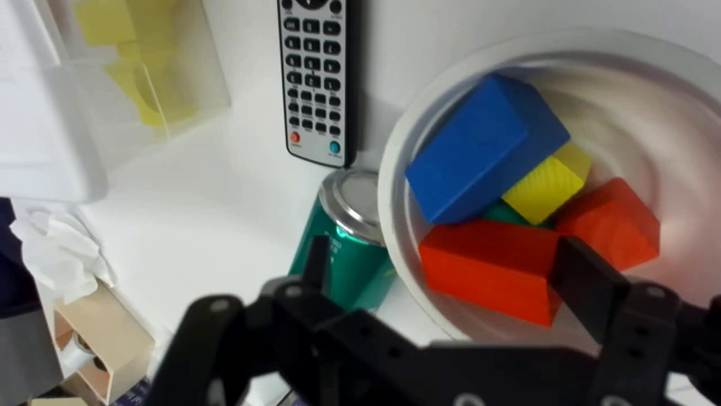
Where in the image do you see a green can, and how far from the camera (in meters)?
[349,260], 0.218 meters

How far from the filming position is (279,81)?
27.5cm

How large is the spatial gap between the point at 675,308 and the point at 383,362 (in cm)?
8.2

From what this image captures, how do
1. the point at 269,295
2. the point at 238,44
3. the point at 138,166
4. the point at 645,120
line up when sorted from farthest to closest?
the point at 138,166
the point at 238,44
the point at 645,120
the point at 269,295

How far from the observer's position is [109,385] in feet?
1.819

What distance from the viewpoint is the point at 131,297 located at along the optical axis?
54.8cm

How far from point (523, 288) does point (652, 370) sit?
0.081 metres

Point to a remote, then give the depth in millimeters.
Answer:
[315,84], 233 millimeters

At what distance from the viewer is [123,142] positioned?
0.234 metres

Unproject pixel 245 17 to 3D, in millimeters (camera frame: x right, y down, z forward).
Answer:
(-77, -122, 269)

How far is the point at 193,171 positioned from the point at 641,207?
0.330 metres

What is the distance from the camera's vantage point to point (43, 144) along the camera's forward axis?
0.705 ft

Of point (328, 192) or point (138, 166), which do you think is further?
point (138, 166)

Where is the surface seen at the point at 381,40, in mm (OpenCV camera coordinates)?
(10, -89, 226)

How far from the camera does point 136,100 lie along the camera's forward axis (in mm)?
246

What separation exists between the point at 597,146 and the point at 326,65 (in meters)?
0.140

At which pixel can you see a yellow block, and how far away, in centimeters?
(543,189), 17.5 centimeters

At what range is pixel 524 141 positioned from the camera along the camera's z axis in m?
0.145

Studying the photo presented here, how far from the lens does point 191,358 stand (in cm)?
8.9

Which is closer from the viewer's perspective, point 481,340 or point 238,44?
point 481,340

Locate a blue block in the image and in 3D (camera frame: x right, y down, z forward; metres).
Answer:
(479, 149), at (0.043, -0.021, 0.154)
